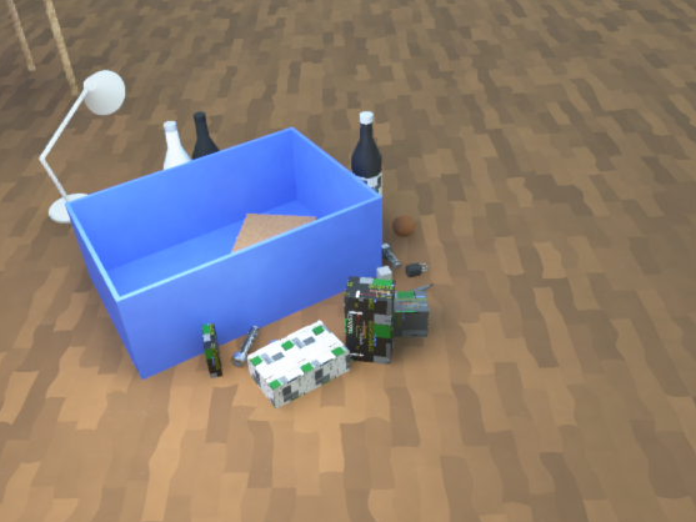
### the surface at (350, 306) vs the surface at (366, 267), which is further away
the surface at (366, 267)

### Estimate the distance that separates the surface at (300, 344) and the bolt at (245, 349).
0.13 m

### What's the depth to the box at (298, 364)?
1.28 m

